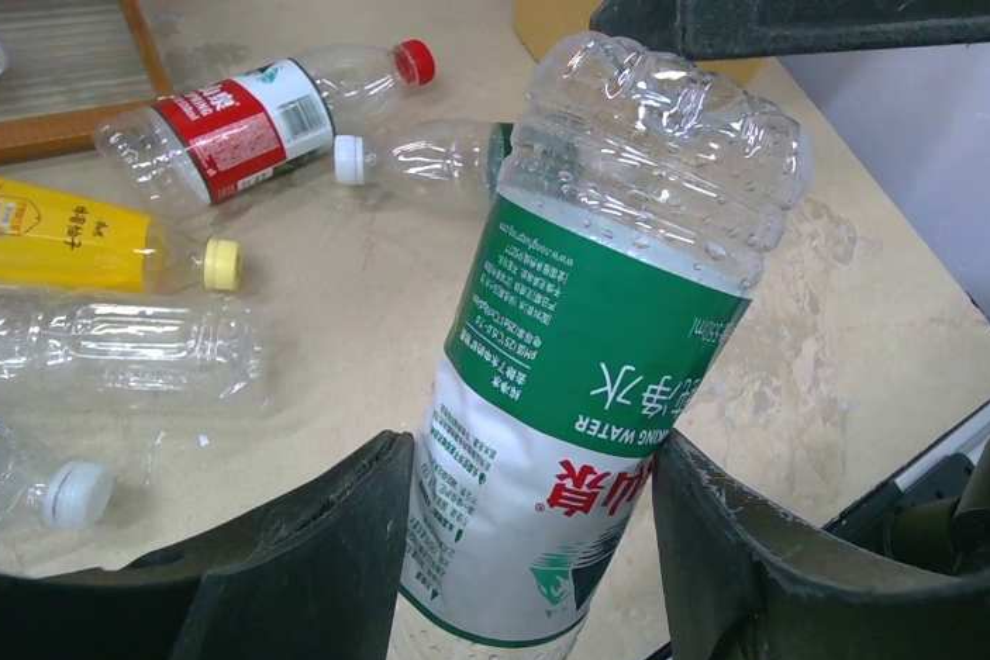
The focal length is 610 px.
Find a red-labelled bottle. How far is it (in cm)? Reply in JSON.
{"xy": [234, 120], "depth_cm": 36.5}
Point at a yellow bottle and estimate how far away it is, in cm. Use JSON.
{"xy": [58, 232], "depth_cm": 31.5}
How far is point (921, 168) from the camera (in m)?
0.617
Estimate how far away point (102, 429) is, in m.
0.330
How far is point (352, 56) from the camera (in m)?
0.421
